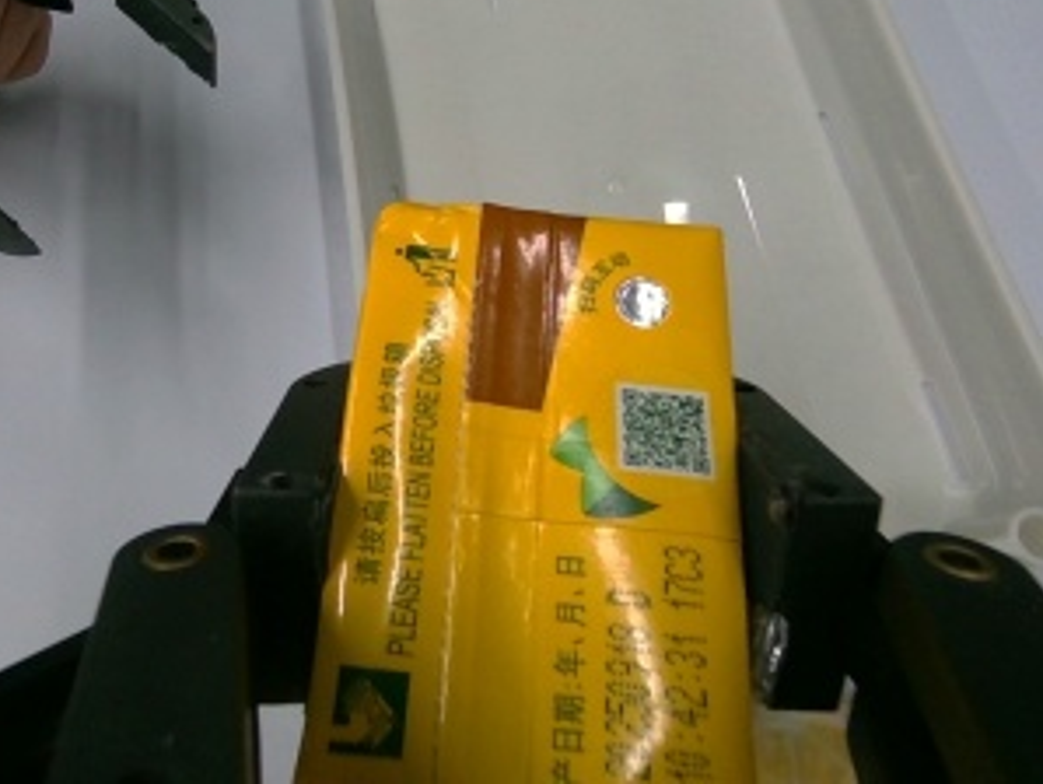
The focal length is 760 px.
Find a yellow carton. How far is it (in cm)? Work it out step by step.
Location: (533, 652)
Endpoints: (341, 493), (733, 493)
Apparent size = 733 − 341 = 392 px
Actual size ≈ 3.9 cm
Depth = focal length × actual size ÷ apparent size = 760 × 3.9 ÷ 392 = 7.6 cm
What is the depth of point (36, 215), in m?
0.329
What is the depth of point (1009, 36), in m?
0.312
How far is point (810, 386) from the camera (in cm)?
26.7
